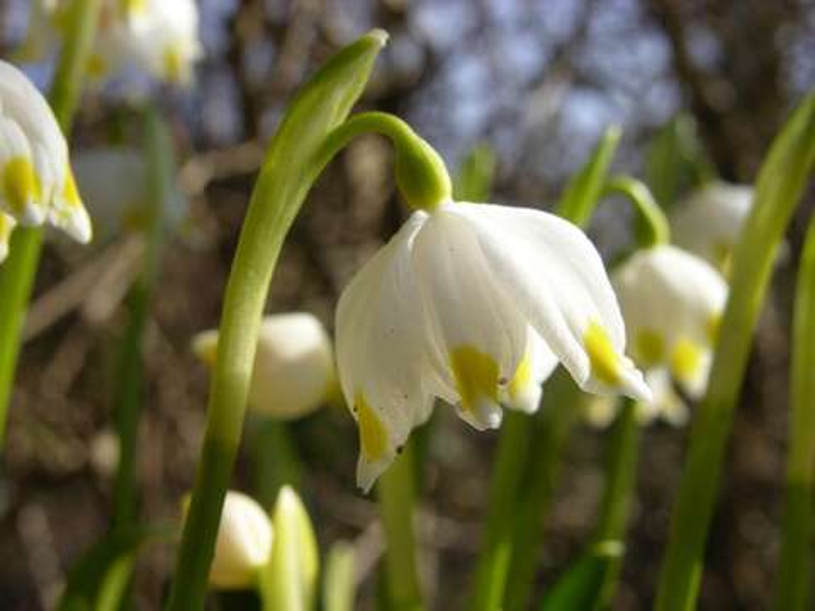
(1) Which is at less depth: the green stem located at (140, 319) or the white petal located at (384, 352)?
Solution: Out of the green stem located at (140, 319) and the white petal located at (384, 352), closest to the camera is the white petal.
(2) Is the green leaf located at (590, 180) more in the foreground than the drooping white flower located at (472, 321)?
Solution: no
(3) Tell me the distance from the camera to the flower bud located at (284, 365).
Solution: Measured from the camera, the flower bud located at (284, 365) is 22.0 cm away.
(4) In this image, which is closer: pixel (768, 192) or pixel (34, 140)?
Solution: Of pixel (768, 192) and pixel (34, 140), the shallower in depth is pixel (34, 140).
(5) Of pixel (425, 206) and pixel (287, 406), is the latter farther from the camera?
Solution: yes
